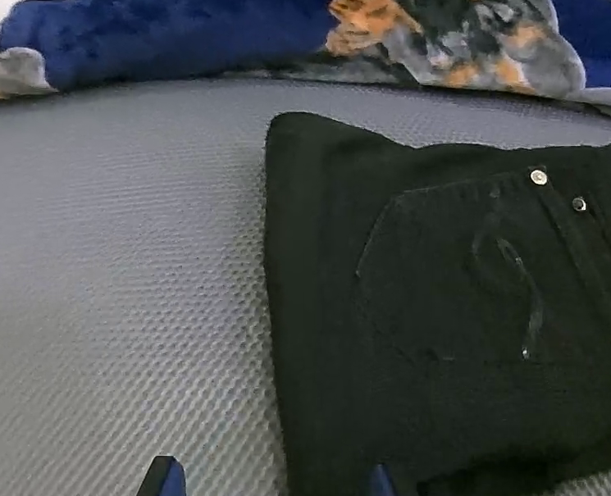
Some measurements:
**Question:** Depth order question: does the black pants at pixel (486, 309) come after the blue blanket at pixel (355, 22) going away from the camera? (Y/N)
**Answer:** N

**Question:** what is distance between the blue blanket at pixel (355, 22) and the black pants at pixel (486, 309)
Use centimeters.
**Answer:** I get 26 cm.

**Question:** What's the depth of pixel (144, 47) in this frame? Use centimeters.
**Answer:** Depth: 39 cm.

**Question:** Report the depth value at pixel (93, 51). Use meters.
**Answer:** It's roughly 0.38 m from the lens.

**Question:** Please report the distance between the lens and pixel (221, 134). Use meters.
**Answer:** It's about 0.37 m away.

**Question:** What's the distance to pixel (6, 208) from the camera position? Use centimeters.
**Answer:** Pixel (6, 208) sits about 32 cm away.

